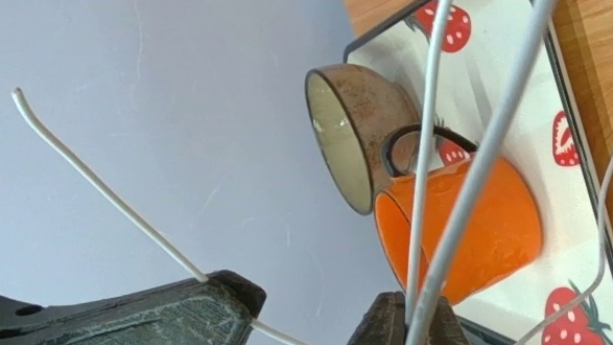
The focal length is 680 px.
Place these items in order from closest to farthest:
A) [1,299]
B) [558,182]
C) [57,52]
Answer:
[1,299] < [558,182] < [57,52]

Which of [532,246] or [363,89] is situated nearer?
[532,246]

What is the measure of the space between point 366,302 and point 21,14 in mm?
429

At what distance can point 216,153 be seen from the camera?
69.4 centimetres

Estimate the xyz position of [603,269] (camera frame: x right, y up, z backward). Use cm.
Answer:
(17.3, -5.5, -36.8)

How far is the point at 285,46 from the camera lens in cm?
70.0

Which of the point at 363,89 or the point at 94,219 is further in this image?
the point at 94,219

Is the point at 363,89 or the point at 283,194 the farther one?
the point at 283,194

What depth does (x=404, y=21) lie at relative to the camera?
0.502 m

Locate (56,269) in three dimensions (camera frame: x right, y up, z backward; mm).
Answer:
(-231, -93, -668)

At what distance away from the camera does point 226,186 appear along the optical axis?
0.697 meters

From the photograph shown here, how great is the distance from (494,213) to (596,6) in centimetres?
14.7

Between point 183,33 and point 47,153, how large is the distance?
16.7 cm

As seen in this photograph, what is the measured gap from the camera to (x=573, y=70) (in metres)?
0.343

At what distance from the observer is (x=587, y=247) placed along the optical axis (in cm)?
37.8

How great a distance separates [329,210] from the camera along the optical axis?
2.362 feet

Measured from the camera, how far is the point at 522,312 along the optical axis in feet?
1.629

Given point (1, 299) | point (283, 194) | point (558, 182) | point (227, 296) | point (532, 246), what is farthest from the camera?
point (283, 194)

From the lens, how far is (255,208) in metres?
0.705

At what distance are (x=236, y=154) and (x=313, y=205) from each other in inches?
3.73

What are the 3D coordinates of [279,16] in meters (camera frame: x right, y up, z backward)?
(-0.023, 0.154, -0.697)

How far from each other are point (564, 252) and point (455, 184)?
82 mm

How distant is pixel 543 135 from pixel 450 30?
10.9cm
